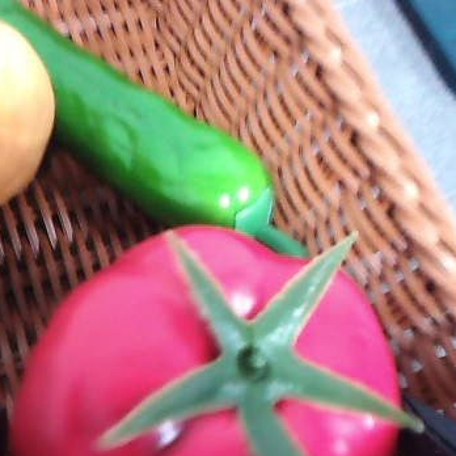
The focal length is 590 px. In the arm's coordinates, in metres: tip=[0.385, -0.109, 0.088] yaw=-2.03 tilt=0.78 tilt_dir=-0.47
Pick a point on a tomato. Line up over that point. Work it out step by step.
Tomato: at (202, 417)
Going straight down, the gripper lands at: (208, 416)
Offset right in the image ~ -0.001 m
Offset up in the image ~ -0.004 m
Image right, in the arm's axes = (cos(yaw), sin(yaw)) = (cos(-2.03), sin(-2.03)) = (-0.443, -0.896)
Image up, in the arm's axes = (-sin(yaw), cos(yaw)) = (0.896, -0.443)
Move = offset right * image right + offset up * image up = -0.001 * (-0.443, -0.896) + (-0.004) * (0.896, -0.443) = (-0.003, 0.003) m
Goal = tip + move = (0.385, -0.109) + (-0.003, 0.003) = (0.382, -0.106) m
Distance to move = sqrt((-0.003)**2 + 0.003**2) = 0.004 m
Lined up before moving (within 0.02 m)? 0.004 < 0.02, so yes
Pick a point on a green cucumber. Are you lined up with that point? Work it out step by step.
Green cucumber: at (129, 136)
Going straight down, the gripper lands at: (208, 416)
Offset right in the image ~ -0.022 m
Offset up in the image ~ 0.085 m
Image right, in the arm's axes = (cos(yaw), sin(yaw)) = (cos(-2.03), sin(-2.03)) = (-0.443, -0.896)
Image up, in the arm's axes = (-sin(yaw), cos(yaw)) = (0.896, -0.443)
Move = offset right * image right + offset up * image up = -0.022 * (-0.443, -0.896) + 0.085 * (0.896, -0.443) = (0.086, -0.018) m
Goal = tip + move = (0.385, -0.109) + (0.086, -0.018) = (0.471, -0.127) m
Distance to move = sqrt(0.086**2 + (-0.018)**2) = 0.088 m
Lined up (within 0.02 m)? 0.088 >= 0.02, so no
